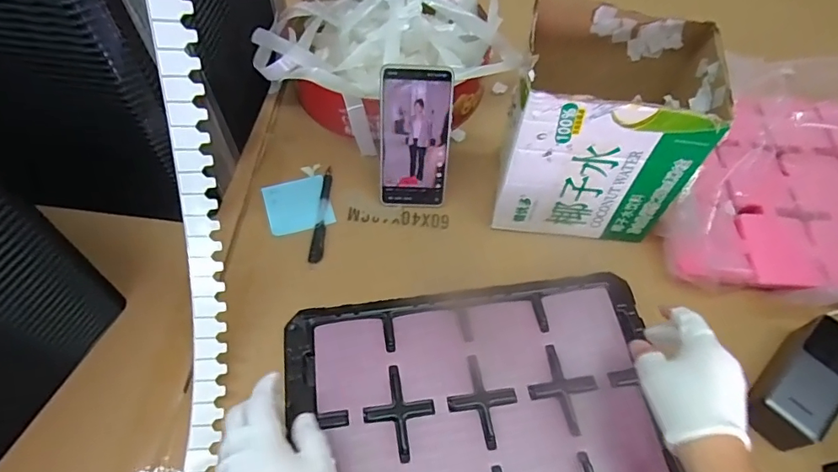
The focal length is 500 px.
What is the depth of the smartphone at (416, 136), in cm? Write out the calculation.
Edge pixels: (417, 66), (414, 206)
Actual size across the line of sight ≈ 15.9 cm
Size in pixels = √((417 - 414)² + (206 - 66)²) = 140 px
Depth = focal length · actual size / size in pixels = 500 · 15.9 / 140 = 56.8 cm
